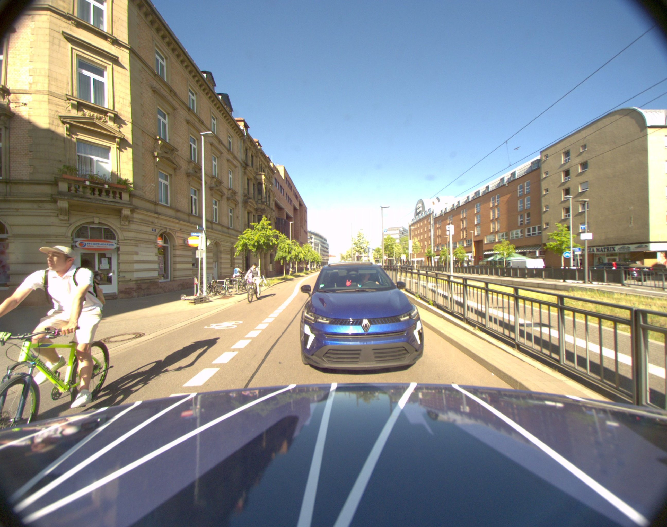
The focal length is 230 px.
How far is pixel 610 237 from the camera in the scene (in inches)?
1131

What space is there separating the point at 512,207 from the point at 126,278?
5761 cm

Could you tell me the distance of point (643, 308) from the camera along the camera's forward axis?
7864mm

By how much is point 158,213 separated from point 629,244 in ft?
156

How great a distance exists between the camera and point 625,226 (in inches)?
1071

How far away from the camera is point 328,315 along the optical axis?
314 cm

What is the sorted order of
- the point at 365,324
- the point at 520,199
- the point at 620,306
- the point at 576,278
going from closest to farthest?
1. the point at 365,324
2. the point at 620,306
3. the point at 576,278
4. the point at 520,199

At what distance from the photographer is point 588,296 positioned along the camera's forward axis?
405 inches

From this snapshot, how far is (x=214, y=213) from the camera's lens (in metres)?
20.2

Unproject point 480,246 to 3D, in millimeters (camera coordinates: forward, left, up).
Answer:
(58281, -36282, 4917)

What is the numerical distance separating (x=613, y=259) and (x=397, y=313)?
4362cm

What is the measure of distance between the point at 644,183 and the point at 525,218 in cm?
1715

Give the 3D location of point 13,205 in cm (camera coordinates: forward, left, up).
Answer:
(969, 1331, 251)

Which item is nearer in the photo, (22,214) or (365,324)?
(365,324)

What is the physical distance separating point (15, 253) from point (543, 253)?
57.5 meters

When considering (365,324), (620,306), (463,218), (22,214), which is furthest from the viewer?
(463,218)

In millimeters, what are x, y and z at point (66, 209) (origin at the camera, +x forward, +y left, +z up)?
(9736, 11165, 2347)

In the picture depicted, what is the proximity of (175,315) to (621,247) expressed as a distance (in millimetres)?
44315

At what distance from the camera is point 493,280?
678 inches

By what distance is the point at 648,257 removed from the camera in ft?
87.8

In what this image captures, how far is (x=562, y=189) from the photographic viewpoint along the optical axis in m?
34.7

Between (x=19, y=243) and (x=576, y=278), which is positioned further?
(x=576, y=278)

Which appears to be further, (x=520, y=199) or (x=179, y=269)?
(x=520, y=199)
